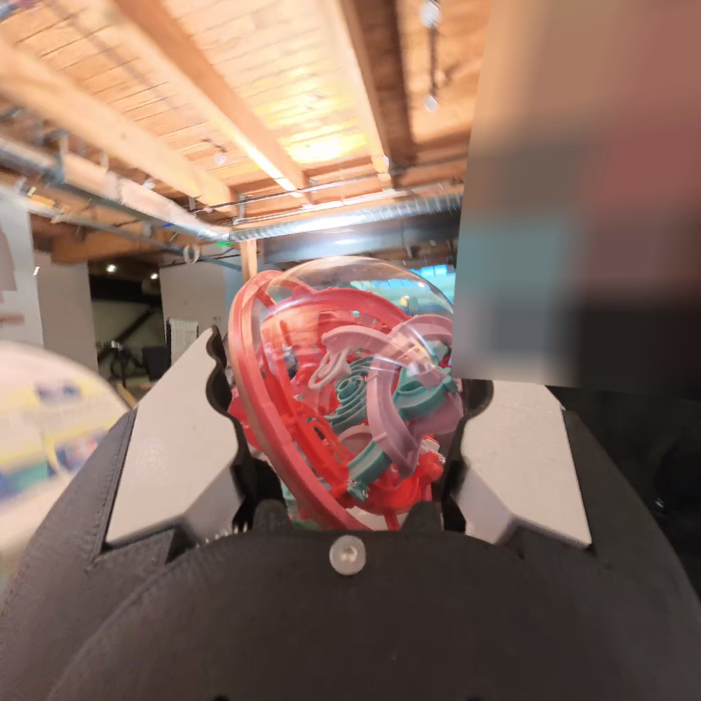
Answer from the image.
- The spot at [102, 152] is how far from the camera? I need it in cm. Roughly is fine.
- 327 centimeters
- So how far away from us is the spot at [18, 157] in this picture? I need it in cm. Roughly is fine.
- 247 centimeters
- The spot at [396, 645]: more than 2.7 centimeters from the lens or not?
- yep
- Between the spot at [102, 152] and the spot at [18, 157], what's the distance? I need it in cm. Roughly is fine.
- 99 centimeters
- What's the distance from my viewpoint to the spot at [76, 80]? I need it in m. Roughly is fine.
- 2.65 meters
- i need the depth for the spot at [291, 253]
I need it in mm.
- 4941 millimeters
